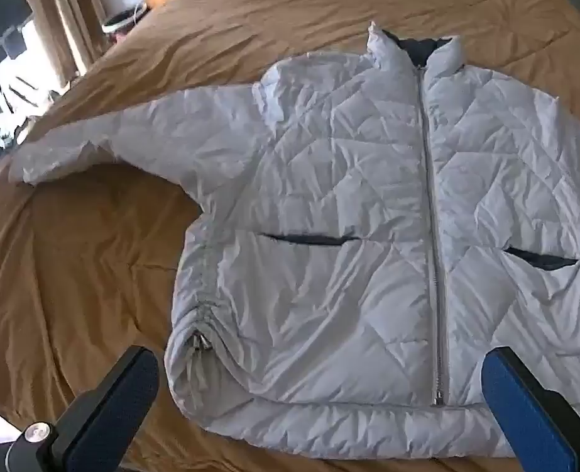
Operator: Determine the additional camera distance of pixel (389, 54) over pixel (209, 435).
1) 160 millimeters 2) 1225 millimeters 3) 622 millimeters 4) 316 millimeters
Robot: 4
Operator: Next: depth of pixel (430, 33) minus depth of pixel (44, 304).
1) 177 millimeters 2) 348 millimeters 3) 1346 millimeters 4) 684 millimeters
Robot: 2
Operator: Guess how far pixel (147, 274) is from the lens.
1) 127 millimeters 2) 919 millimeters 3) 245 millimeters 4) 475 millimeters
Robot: 4
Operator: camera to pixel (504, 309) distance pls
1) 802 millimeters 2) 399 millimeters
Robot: 2
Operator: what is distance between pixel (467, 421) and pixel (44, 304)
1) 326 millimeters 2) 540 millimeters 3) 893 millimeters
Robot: 2
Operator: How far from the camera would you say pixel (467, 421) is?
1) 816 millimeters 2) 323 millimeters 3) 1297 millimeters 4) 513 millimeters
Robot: 2
